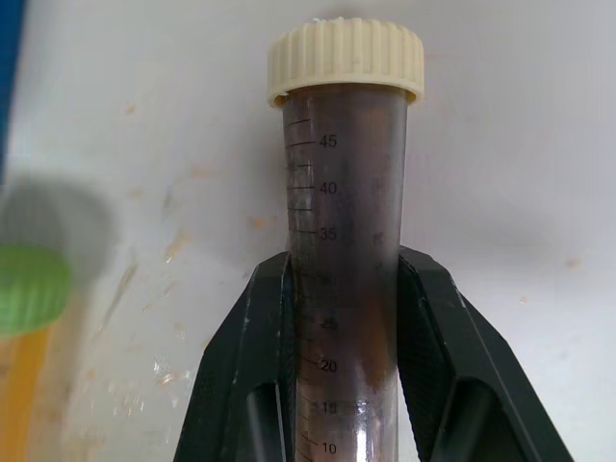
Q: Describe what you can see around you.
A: A clear tube with printed measurement marks and a ridged, cream-coloured lid is between my two black gripper fingers. Behind it is a whitish surface with orange-brown marks. At the left edge there are a blurry green rounded object, something orange below it and a strip of blue above.
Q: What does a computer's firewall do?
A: Filters network traffic.
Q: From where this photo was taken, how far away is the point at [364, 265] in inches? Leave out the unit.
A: 3.1
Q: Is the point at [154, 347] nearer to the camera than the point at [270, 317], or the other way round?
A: point at [270, 317]
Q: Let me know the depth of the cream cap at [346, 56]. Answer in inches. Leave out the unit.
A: 2.8
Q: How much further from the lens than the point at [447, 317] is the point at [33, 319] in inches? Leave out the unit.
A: 1.4
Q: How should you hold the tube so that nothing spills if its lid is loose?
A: Upright, with a gentle grip.
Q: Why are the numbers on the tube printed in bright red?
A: The numbers on the tube are dark, not bright red.
